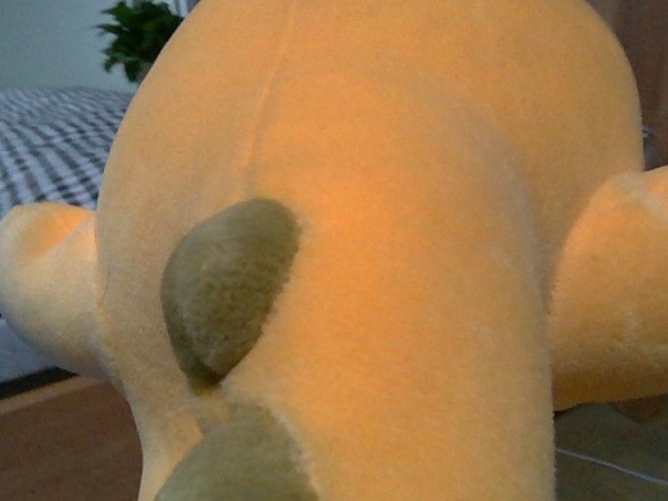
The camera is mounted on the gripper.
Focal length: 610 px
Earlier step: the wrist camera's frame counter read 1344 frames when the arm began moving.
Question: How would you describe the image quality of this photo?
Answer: The image is somewhat soft and grainy, with dim indoor lighting and a warm glow on the main object.

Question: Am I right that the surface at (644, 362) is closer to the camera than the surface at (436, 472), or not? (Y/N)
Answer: N

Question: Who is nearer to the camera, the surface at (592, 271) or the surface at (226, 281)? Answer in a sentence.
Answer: For the surface at (592, 271) versus the surface at (226, 281), closer to the camera is the surface at (226, 281).

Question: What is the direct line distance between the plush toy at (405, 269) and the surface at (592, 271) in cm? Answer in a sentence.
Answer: The plush toy at (405, 269) and the surface at (592, 271) sit about 5.0 centimeters from each other.

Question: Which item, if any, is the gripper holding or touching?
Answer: Nothing that can be seen

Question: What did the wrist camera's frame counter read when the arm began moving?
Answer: The frame counter read 1344 frames when the arm began moving.

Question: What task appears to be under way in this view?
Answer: Unclear; perhaps approaching a soft object

